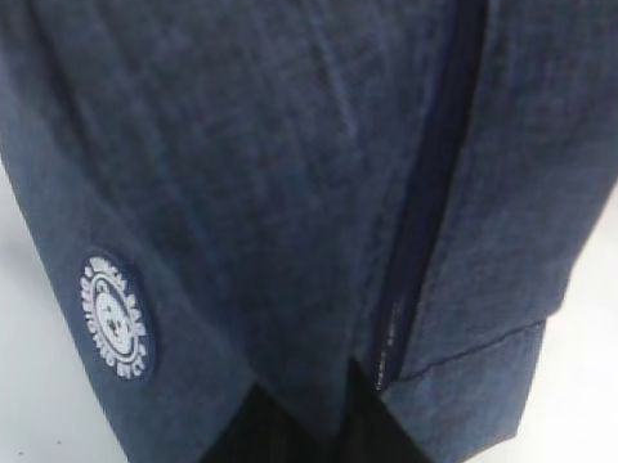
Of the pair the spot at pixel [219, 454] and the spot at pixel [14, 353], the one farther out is the spot at pixel [14, 353].
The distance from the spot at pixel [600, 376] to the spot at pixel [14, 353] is 0.235 m.
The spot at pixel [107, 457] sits 0.224 m from the camera.
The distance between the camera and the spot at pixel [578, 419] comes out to 0.253 m.
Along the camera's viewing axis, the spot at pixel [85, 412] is 0.233 m out.
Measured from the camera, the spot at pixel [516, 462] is 0.240 m away.
